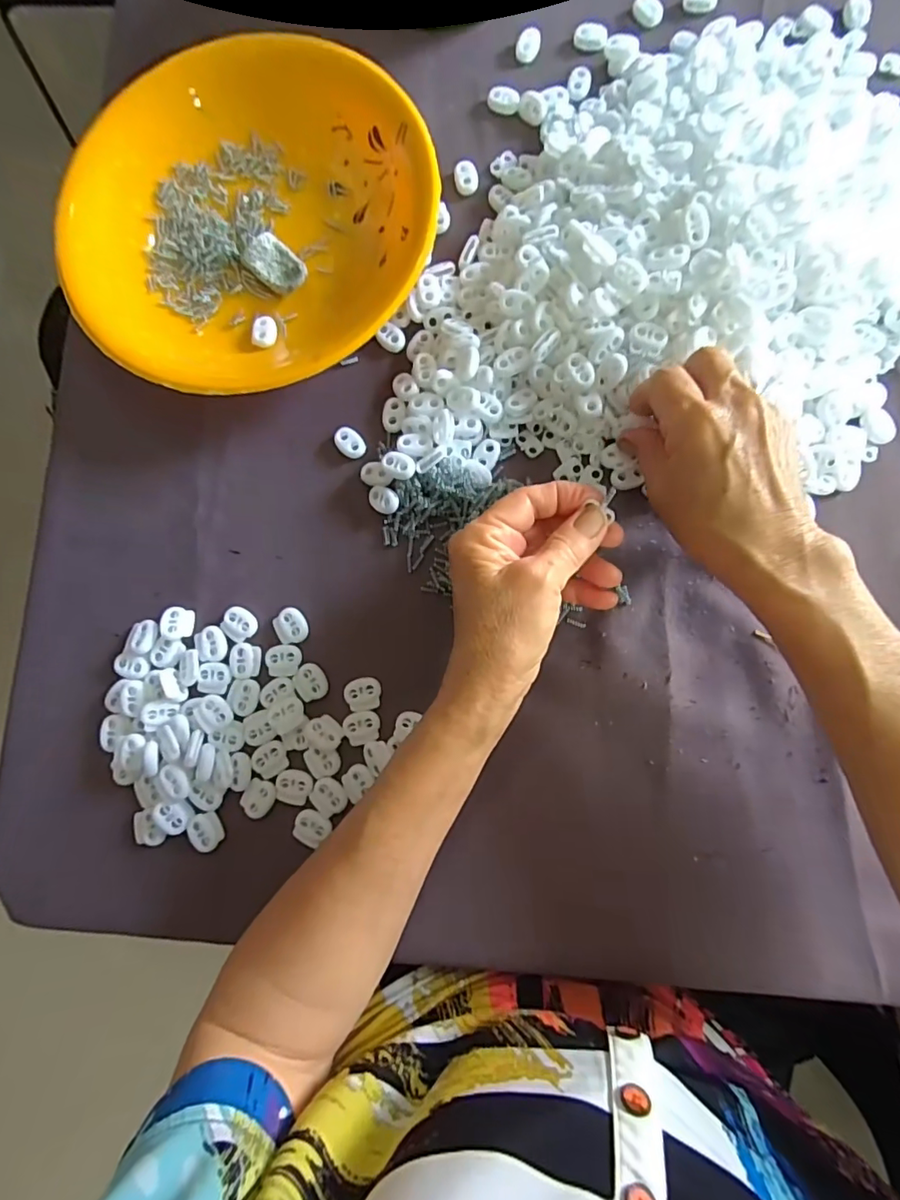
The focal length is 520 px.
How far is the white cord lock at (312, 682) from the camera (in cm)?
31.6
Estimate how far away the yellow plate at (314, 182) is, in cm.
34.3
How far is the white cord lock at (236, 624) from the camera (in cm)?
32.6
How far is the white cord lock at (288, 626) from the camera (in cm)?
32.4
